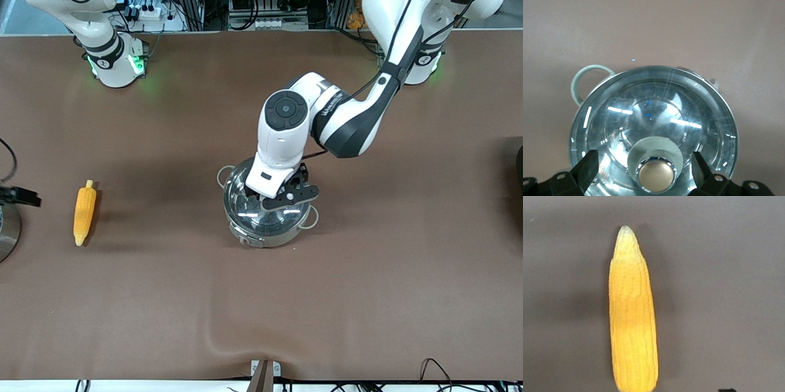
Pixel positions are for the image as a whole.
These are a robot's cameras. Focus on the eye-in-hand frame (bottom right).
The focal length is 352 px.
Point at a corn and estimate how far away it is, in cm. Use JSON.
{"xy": [634, 319], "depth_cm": 35.2}
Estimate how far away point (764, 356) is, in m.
0.40
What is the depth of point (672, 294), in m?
0.39
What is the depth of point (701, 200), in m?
0.36
